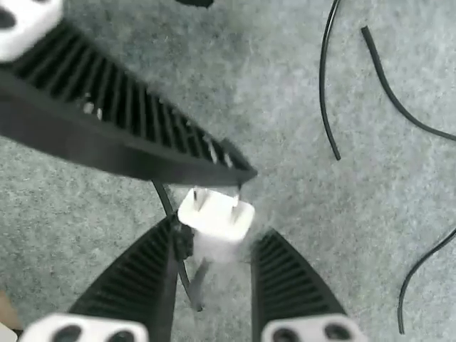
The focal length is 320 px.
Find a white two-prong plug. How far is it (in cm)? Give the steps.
Pixel: (221, 219)
Edge pixels: (178, 216), (245, 235)
Size in pixels = √((245 - 178)² + (235 - 216)²) = 70 px
Actual size ≈ 2.4 cm
Depth = focal length × actual size / size in pixels = 320 × 2.4 / 70 = 11.0 cm
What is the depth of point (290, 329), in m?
0.073
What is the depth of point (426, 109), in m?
0.250
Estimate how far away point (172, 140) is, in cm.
7.9
